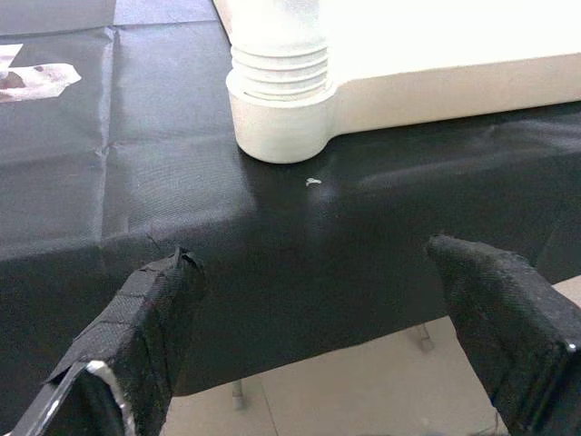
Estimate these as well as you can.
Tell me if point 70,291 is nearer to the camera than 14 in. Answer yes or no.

yes

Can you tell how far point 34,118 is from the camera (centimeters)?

approx. 23.2 cm

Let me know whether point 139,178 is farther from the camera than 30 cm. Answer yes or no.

no

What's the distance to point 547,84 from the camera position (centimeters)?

approx. 22.5 cm

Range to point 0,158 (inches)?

approx. 8.0 in

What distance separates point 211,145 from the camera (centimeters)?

approx. 21.5 cm

